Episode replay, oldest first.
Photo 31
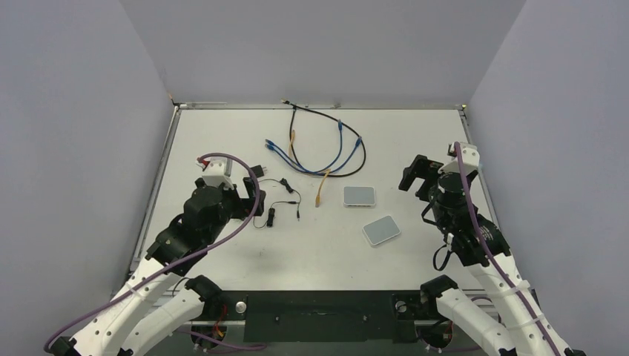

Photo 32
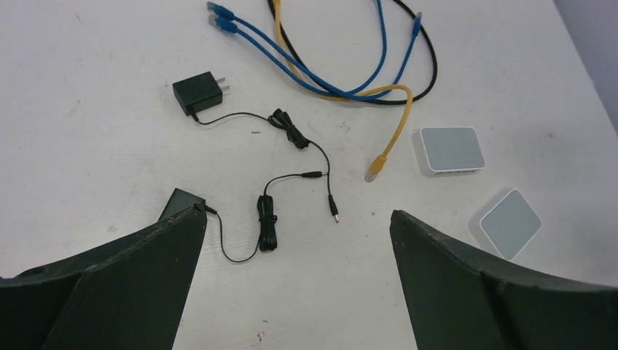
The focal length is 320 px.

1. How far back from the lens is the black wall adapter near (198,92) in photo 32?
37.3 centimetres
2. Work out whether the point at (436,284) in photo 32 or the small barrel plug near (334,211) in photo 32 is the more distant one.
the small barrel plug near (334,211) in photo 32
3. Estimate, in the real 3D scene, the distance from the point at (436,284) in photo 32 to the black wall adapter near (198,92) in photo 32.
35.2 centimetres
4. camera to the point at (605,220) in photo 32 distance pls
53.1 centimetres
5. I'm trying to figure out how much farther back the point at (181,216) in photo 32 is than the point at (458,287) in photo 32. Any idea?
4.6 centimetres
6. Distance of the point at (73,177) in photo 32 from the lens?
33.2 centimetres
